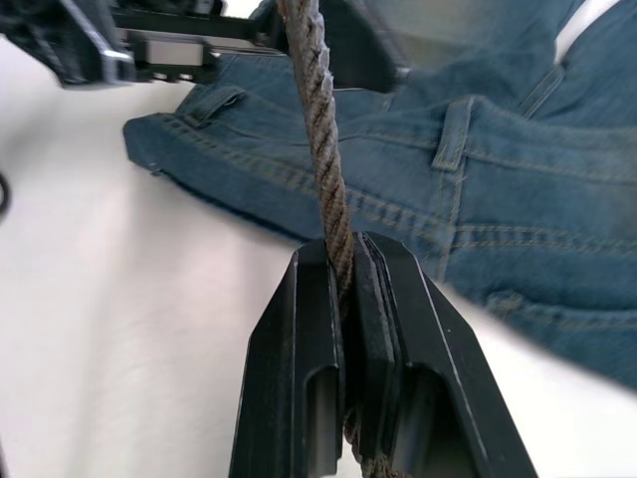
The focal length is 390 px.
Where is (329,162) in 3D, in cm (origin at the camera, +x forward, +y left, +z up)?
(7.3, -0.2, 1.3)

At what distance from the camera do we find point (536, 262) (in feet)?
0.653

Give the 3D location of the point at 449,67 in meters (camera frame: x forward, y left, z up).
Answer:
(0.311, -0.107, 0.135)

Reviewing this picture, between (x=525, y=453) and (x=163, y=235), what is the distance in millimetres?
249

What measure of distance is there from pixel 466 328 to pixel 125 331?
21.7 cm

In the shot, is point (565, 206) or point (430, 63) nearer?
point (565, 206)

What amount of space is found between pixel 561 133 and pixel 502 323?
0.137m

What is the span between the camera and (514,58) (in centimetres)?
30.6

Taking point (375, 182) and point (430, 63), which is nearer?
point (375, 182)

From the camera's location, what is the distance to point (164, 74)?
0.504 ft

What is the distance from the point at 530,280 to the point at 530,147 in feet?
0.275

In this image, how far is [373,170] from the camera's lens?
22.0cm

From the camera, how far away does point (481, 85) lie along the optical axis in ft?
0.960

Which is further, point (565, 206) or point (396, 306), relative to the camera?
point (565, 206)

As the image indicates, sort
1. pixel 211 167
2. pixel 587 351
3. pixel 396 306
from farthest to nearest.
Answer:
1. pixel 211 167
2. pixel 587 351
3. pixel 396 306

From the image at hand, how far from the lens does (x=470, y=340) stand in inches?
2.40

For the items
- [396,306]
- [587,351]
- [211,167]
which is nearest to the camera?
[396,306]

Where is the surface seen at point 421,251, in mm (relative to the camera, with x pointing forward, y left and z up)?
(200, -54, -9)

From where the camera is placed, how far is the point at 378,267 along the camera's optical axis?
2.80 inches

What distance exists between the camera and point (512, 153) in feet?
0.731

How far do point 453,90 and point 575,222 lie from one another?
0.142 meters

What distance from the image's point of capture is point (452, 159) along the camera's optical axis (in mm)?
213

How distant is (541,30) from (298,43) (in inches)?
13.70
